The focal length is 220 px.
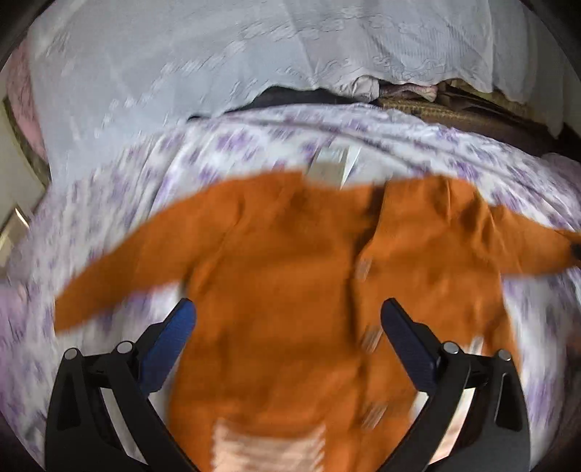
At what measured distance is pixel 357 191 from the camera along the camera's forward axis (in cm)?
24.4

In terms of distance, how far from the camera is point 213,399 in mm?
134

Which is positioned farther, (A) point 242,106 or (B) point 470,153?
(A) point 242,106

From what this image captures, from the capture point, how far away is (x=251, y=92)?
457 millimetres

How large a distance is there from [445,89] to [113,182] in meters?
0.829

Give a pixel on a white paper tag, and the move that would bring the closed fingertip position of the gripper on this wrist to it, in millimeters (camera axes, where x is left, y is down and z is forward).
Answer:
[332, 165], offset (-62, -136, 161)

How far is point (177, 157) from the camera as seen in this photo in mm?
341

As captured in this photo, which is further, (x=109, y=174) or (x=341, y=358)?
(x=109, y=174)

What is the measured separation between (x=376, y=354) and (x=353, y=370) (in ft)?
0.068

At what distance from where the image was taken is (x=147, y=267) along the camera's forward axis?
20.3 cm

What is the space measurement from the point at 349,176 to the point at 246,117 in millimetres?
268

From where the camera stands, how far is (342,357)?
5.69 inches

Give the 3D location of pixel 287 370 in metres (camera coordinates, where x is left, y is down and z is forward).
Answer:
(0.001, 0.097, 0.145)

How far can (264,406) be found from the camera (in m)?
0.129

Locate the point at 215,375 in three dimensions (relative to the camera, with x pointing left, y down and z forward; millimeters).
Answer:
(58, 108, 147)

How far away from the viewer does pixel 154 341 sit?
68 millimetres

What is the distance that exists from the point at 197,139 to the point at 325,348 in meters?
0.401

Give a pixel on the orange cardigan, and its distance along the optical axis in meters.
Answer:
(291, 276), 0.193 meters

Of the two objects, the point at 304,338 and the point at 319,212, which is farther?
the point at 319,212

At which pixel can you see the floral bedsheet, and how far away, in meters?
(254, 145), 0.345 meters
